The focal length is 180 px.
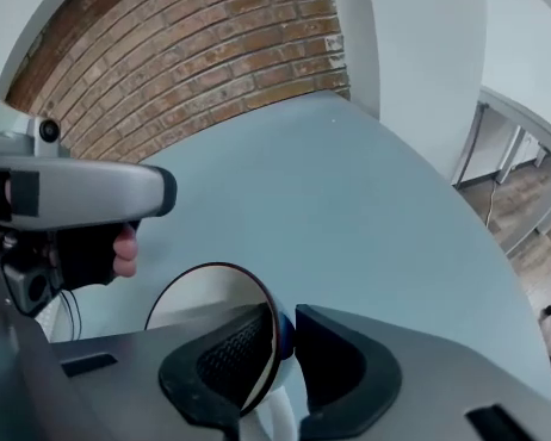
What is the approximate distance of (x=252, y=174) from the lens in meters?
0.319

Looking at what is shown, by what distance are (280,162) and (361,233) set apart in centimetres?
19.3

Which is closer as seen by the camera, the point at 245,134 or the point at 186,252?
the point at 186,252

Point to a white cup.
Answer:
(200, 297)

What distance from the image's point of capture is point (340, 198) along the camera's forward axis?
0.229 meters

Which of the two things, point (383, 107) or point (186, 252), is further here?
point (383, 107)

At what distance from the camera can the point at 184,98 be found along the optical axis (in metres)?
0.490

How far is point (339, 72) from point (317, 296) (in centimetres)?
65.4

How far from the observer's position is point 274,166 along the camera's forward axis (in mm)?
314

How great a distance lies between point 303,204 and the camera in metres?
0.241

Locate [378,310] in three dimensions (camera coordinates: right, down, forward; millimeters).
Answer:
(94, 84, 142)

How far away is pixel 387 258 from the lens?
16.7 centimetres

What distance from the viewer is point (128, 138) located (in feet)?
1.812

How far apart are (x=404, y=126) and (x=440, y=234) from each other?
446mm

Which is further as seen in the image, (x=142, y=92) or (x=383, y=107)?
(x=142, y=92)

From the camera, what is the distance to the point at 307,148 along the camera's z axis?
317 mm

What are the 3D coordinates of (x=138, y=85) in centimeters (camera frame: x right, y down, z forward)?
(-45.1, -43.7, 42.4)

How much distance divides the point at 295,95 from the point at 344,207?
504mm
